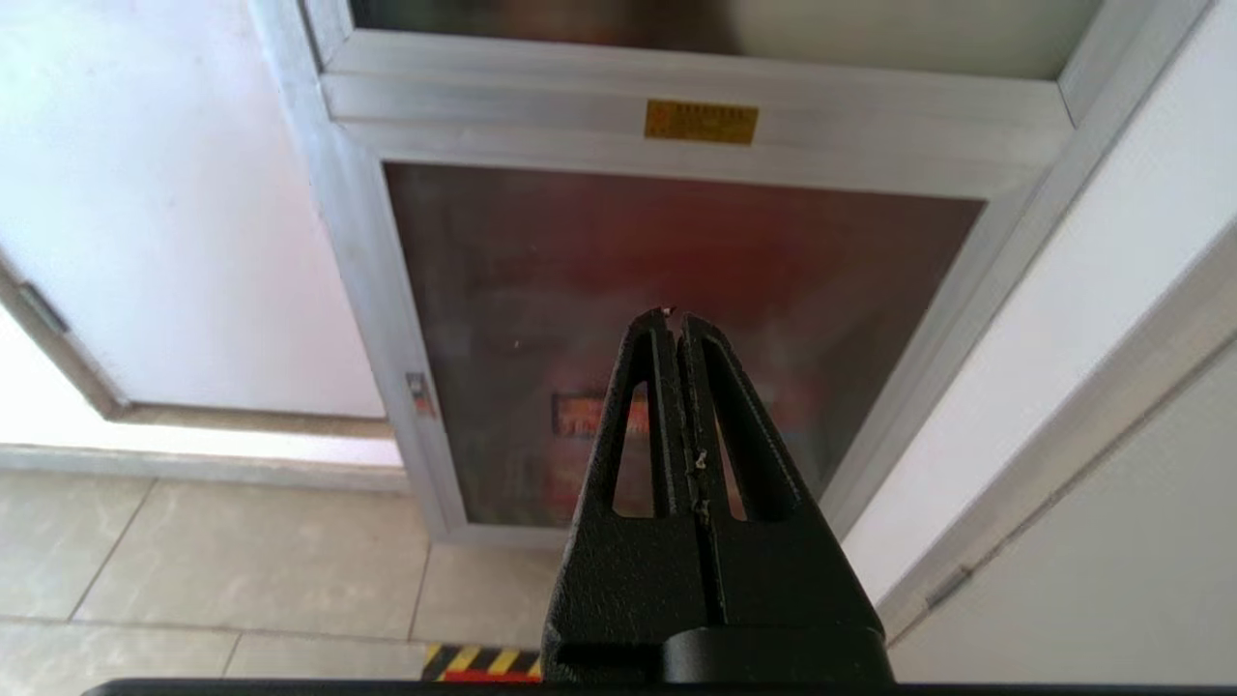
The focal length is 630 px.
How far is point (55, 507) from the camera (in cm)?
118.9
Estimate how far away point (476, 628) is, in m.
1.101
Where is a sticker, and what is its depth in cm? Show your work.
Position in the image: (676, 119)
Endpoints: (646, 118), (755, 126)
Size in pixels = √((755 − 646)² + (126 − 118)²) = 109 px
Real size ≈ 9.1 cm
Distance = focal length × real size / size in pixels = 630 × 9.1 / 109 = 52.6 cm
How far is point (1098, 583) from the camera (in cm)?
54.2
